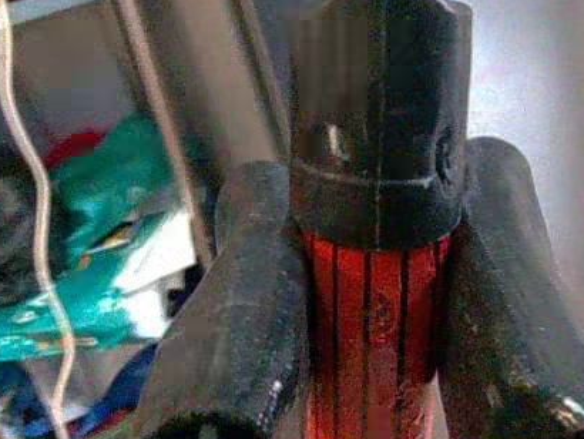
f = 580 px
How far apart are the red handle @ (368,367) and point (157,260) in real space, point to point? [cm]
That's roughly 69.1 centimetres.

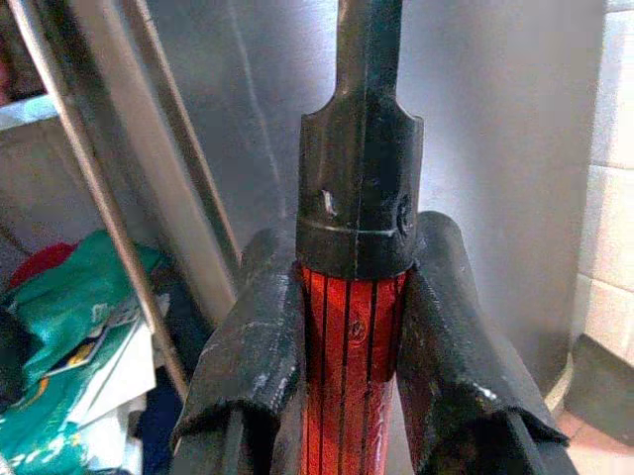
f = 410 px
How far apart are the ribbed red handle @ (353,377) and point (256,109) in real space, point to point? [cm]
That's roughly 23.0 centimetres.

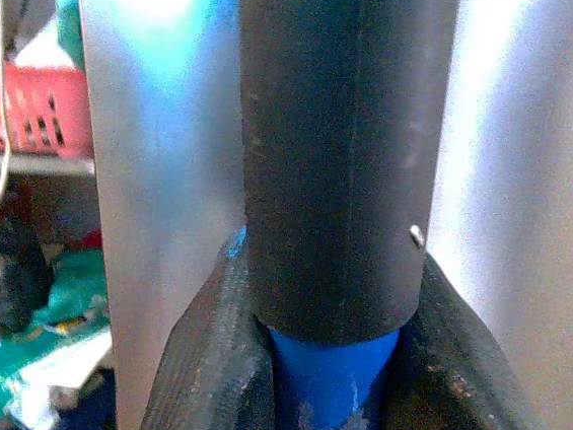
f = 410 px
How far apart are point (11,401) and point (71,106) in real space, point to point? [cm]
That's roughly 43.1 centimetres.

